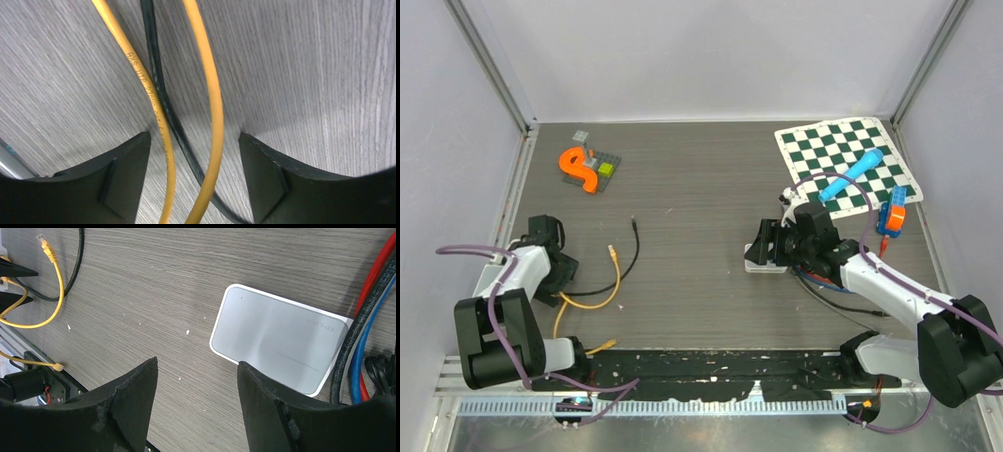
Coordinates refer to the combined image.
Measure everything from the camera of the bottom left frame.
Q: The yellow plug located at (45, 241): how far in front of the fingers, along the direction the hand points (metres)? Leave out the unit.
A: 0.301
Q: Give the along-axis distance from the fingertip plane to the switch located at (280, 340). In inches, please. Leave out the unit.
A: 1.0
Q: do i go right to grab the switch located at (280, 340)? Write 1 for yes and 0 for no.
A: 1
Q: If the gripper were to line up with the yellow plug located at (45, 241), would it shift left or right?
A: left
